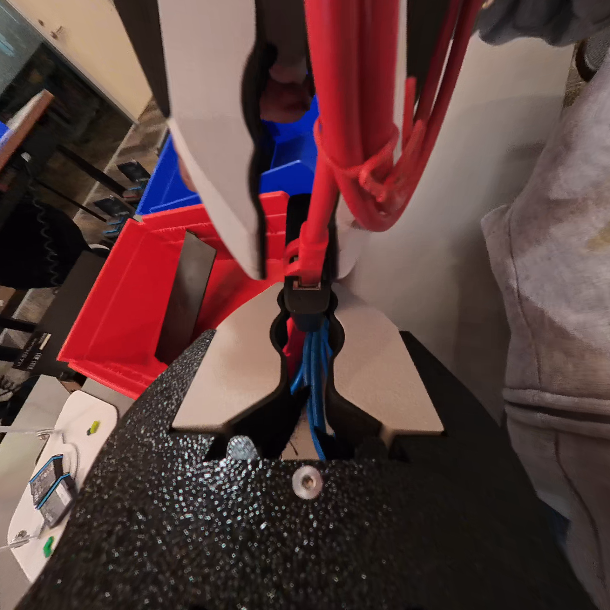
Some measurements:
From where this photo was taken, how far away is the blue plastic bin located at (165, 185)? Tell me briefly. The camera is 414 mm from the blue plastic bin located at (165, 185).
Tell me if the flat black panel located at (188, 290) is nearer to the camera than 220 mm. no
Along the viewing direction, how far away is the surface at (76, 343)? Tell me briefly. About 331 mm.
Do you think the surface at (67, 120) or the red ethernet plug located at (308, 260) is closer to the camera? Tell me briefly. The red ethernet plug located at (308, 260) is closest.
